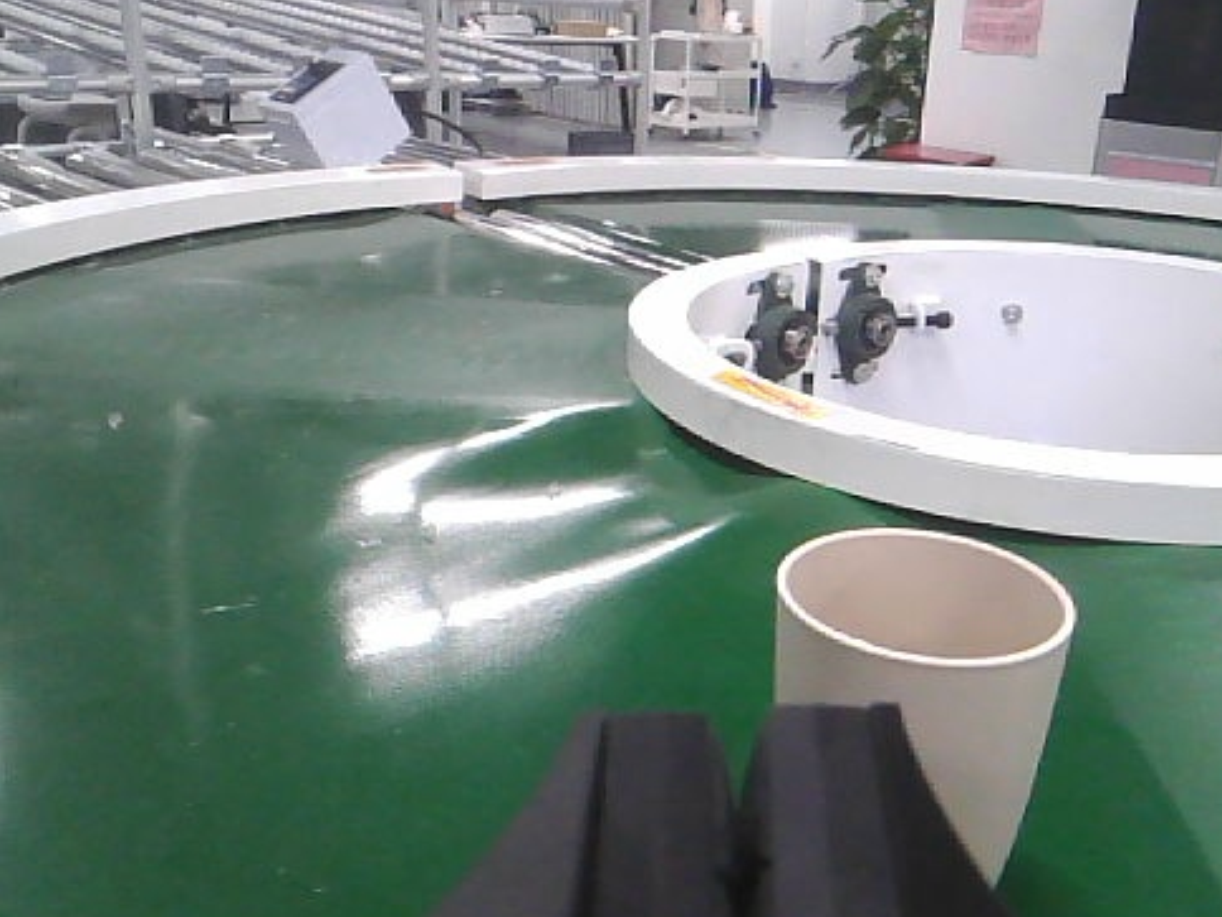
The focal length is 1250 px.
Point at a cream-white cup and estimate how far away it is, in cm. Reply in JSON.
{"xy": [943, 627], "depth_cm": 36.3}
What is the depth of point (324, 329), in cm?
88.9
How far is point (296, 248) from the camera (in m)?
1.127
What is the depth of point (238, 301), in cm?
94.2
